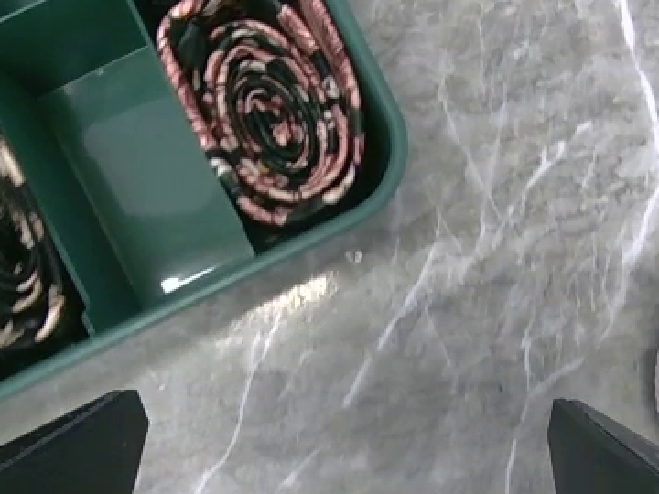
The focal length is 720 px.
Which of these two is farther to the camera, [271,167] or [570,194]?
[570,194]

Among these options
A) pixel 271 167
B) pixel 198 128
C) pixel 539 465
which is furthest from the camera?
pixel 539 465

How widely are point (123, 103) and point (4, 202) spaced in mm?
70

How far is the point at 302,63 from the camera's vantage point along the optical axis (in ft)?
0.908

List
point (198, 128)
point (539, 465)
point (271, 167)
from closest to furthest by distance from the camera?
point (198, 128)
point (271, 167)
point (539, 465)

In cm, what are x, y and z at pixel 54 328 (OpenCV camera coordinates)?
(-9.5, 2.8, 25.1)

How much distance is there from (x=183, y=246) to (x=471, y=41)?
0.516 ft

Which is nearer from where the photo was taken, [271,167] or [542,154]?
[271,167]

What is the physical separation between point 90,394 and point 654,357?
0.254 meters

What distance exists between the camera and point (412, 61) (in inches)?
12.95

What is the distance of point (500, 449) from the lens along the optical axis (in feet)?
1.024

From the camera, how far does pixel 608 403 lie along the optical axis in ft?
1.029

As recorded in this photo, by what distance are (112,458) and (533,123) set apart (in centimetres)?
25.3

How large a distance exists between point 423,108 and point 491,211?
55mm

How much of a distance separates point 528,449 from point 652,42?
194mm

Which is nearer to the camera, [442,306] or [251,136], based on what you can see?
[251,136]

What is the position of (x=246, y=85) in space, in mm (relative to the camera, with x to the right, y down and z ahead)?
(-32, -62, 290)

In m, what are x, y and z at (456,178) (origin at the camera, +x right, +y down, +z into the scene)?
(0.057, -0.030, 0.324)

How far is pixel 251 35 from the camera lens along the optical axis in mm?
279

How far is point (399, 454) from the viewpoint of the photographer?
31.3 centimetres

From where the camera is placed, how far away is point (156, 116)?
0.325m

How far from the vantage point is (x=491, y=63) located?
1.078ft

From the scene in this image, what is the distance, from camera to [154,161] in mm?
323
